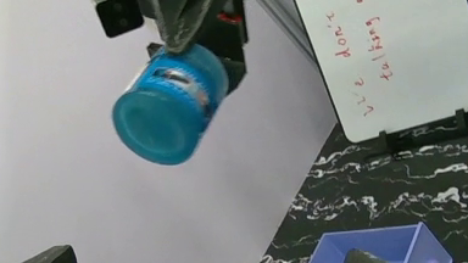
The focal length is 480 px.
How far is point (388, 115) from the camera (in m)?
0.834
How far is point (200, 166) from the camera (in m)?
0.870
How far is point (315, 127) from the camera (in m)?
1.045
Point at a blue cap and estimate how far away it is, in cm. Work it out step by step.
Location: (160, 126)
Edges: (112, 110), (198, 140)
Apparent size = √((198 − 112)² + (140 − 110)²) = 91 px
Actual size ≈ 6.0 cm
Distance from the camera = focal length × actual size ÷ apparent size = 480 × 6.0 ÷ 91 = 31.6 cm
